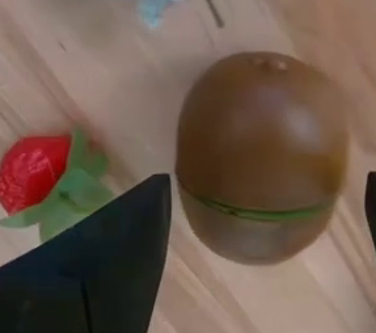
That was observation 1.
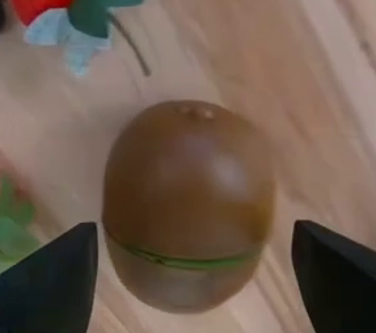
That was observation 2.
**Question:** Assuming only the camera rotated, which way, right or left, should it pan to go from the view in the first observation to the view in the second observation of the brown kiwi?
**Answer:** right

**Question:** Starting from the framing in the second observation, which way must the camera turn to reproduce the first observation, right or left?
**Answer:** left

